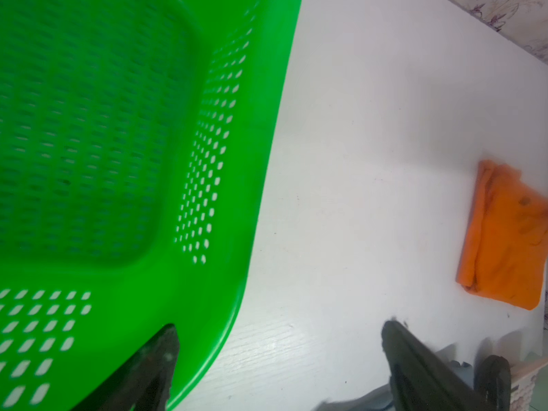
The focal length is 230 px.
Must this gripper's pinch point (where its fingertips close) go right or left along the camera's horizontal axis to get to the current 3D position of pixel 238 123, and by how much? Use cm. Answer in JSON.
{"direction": "left", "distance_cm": 2.3}

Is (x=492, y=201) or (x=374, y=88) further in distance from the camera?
(x=492, y=201)

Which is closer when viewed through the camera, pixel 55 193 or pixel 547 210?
pixel 55 193

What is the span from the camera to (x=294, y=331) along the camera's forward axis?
22.9 centimetres

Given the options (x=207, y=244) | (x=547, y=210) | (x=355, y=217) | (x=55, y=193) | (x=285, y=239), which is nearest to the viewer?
(x=207, y=244)

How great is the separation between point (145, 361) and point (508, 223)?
52.2 centimetres

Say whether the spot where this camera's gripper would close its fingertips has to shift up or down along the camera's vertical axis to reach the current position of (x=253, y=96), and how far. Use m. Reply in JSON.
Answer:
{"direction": "up", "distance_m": 0.099}

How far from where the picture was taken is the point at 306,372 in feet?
0.778

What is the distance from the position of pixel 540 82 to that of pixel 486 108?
8.58 inches

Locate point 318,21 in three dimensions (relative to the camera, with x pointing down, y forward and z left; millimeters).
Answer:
(-171, 225, -44)

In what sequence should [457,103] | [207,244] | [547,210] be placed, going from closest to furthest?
[207,244] < [457,103] < [547,210]

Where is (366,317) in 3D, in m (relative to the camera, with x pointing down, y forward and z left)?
(0.124, 0.268, -0.110)

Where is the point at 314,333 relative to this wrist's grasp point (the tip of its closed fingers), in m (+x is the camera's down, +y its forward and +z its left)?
(0.075, 0.143, -0.038)

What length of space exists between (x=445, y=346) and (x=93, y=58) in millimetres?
506

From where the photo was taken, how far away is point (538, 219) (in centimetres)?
40.7

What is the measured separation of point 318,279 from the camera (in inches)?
9.36

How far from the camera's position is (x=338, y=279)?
24.9 cm

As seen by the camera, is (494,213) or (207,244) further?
(494,213)

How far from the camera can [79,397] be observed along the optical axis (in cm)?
10.0

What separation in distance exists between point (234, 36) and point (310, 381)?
0.293m

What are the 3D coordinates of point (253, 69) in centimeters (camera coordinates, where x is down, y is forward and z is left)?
(-6.4, 11.6, 1.0)

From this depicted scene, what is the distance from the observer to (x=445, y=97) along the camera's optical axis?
31.1 cm

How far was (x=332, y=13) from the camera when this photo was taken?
23.1cm

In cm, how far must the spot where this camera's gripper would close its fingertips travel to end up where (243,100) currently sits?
10.5

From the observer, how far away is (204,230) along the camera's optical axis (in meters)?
0.130

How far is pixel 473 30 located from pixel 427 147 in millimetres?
203

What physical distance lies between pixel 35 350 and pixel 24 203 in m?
0.081
